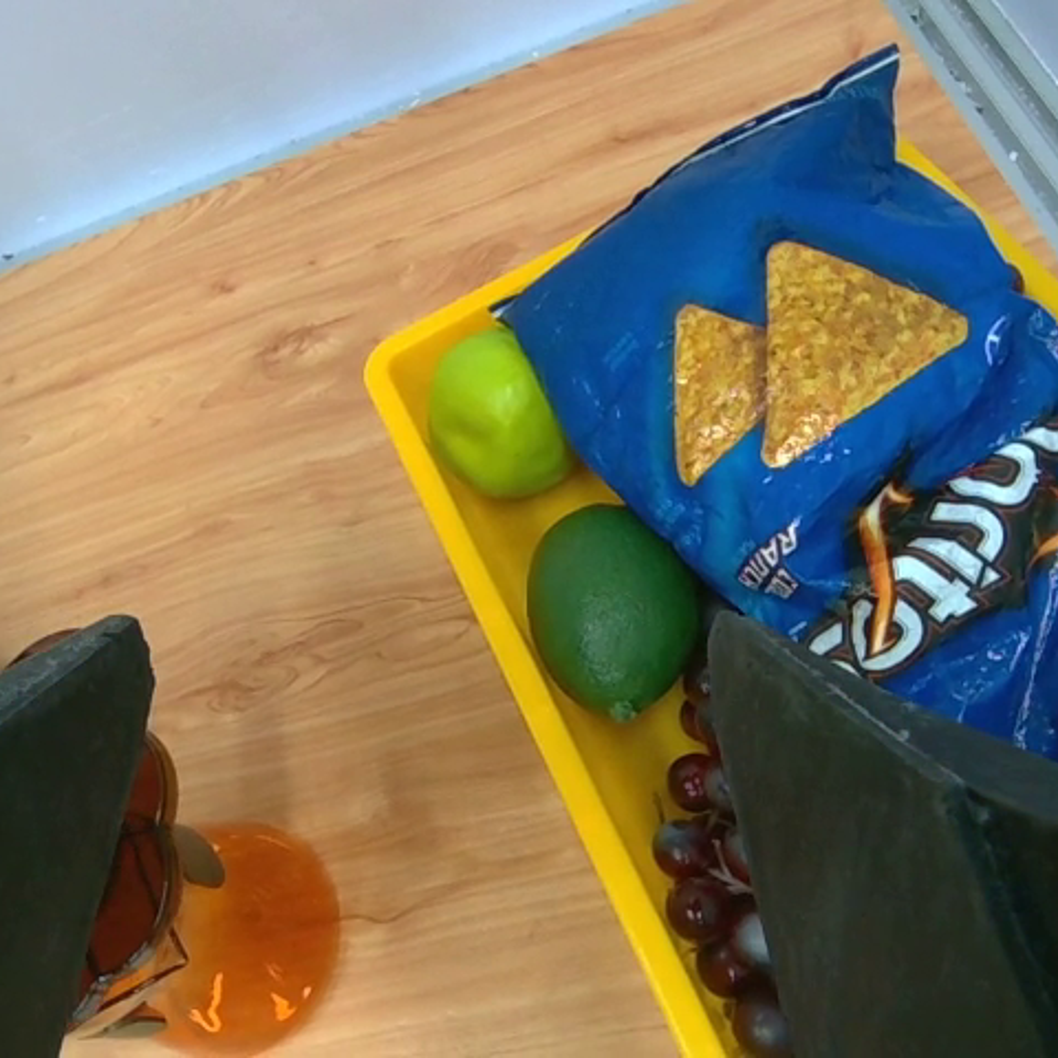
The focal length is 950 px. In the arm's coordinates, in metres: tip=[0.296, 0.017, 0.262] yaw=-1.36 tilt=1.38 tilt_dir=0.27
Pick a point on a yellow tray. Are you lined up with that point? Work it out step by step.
Yellow tray: pixel (598, 781)
Going straight down, the gripper lands at: (586, 841)
Offset right in the picture ≈ 0.003 m
Offset up in the picture ≈ 0.023 m
Picture right, in the arm's axes = (cos(yaw), sin(yaw)) = (cos(-1.36), sin(-1.36)) = (0.209, -0.978)
Picture up, in the arm's axes = (-sin(yaw), cos(yaw)) = (0.978, 0.209)
Move = offset right × picture right + offset up × picture up = 0.003 × (0.209, -0.978) + 0.023 × (0.978, 0.209) = (0.023, 0.002) m
New position = tip + move = (0.296, 0.017) + (0.023, 0.002) = (0.319, 0.019) m
Distance to move = √(0.023² + 0.002²) = 0.023 m
Lined up (within 0.02 m)? 0.023 ≥ 0.02, so no
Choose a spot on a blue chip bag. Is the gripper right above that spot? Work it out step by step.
Blue chip bag: pixel (1006, 545)
Going straight down, the gripper lands at: (586, 841)
Offset right in the picture ≈ 0.134 m
Offset up in the picture ≈ 0.068 m
Picture right, in the arm's axes = (cos(yaw), sin(yaw)) = (cos(-1.36), sin(-1.36)) = (0.209, -0.978)
Picture up, in the arm's axes = (-sin(yaw), cos(yaw)) = (0.978, 0.209)
Move = offset right × picture right + offset up × picture up = 0.134 × (0.209, -0.978) + 0.068 × (0.978, 0.209) = (0.095, -0.117) m
New position = tip + move = (0.296, 0.017) + (0.095, -0.117) = (0.391, -0.100) m
Distance to move = √(0.095² + (-0.117)²) = 0.151 m
Lined up (within 0.02 m)? 0.151 ≥ 0.02, so no
